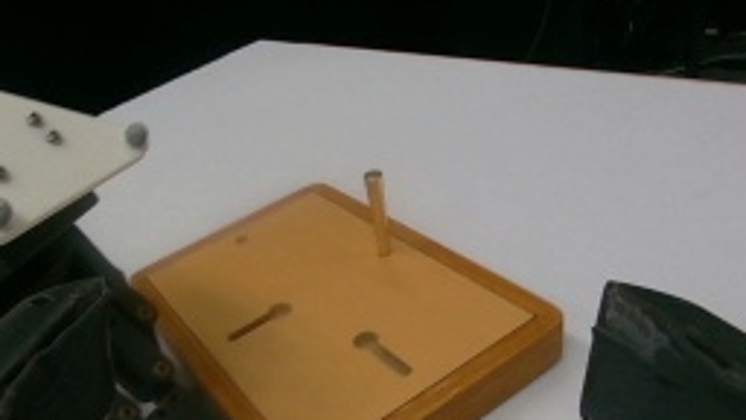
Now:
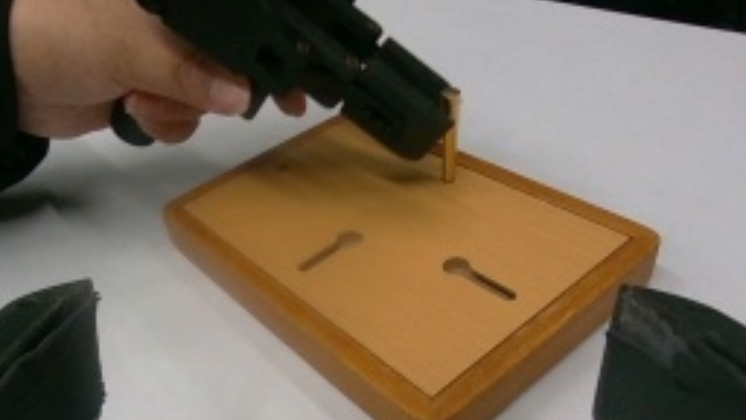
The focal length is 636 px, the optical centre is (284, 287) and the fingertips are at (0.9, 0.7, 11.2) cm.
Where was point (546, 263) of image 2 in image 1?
[448, 340]
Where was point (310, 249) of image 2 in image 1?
[243, 320]
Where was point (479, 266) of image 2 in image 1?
[386, 341]
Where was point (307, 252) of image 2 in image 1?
[239, 322]
